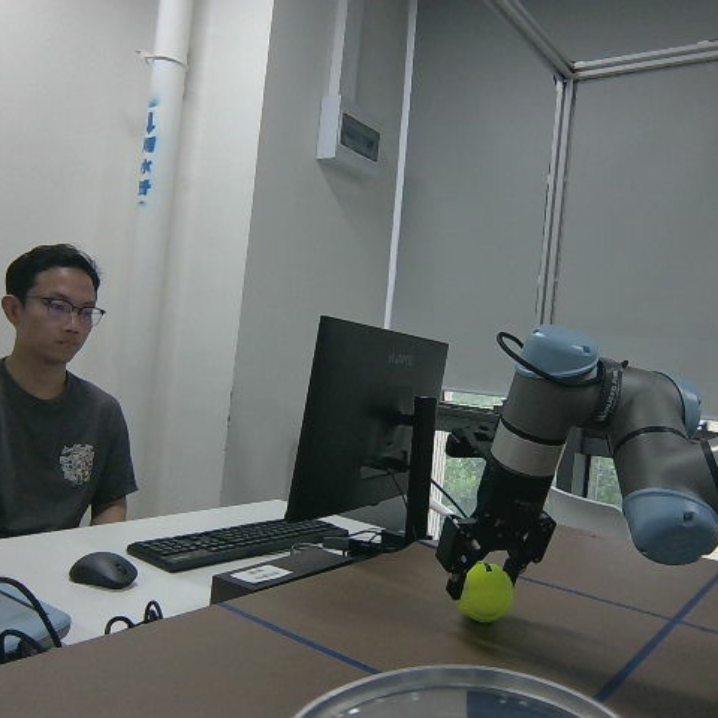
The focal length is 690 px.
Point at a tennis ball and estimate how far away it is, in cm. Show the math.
Location: (485, 602)
Edge pixels: (479, 622), (497, 564)
Size in pixels = √((497 − 479)² + (622 − 564)²) = 61 px
Real size ≈ 6.5 cm
Depth = focal length × real size / size in pixels = 690 × 6.5 / 61 = 73.5 cm
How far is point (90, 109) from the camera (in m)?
2.488
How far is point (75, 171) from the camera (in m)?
2.458
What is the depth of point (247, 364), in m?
2.394
